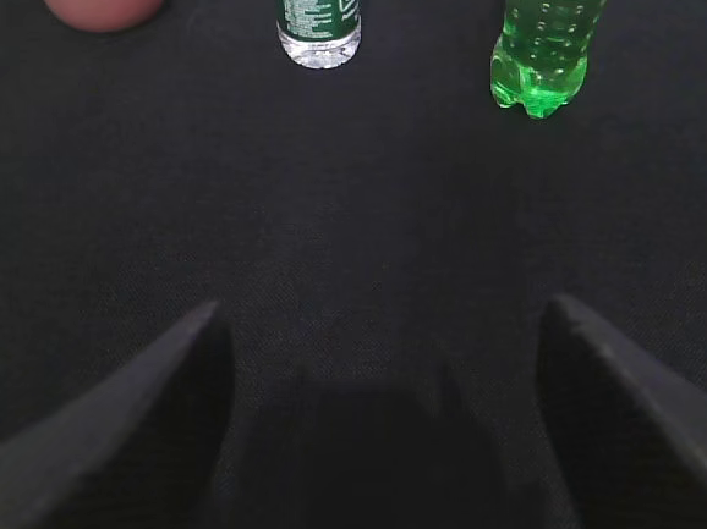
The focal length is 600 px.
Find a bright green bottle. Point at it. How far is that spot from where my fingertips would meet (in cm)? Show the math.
Where the fingertips would meet: pixel (388, 345), depth ≈ 12.1 cm
Bright green bottle: pixel (553, 25), depth ≈ 28.8 cm
Ahead = object depth - fingertip depth = 28.8 - 12.1 = 16.7 cm
Right of the fingertips ≈ 7.7 cm
Down from the fingertips ≈ -11.8 cm
Distance = √(ahead² + right² + down²) = √(16.7² + 7.7² + (-11.8)²) = 21.8 cm
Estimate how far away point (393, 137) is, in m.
0.330
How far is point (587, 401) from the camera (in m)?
0.096
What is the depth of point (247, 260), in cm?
28.5
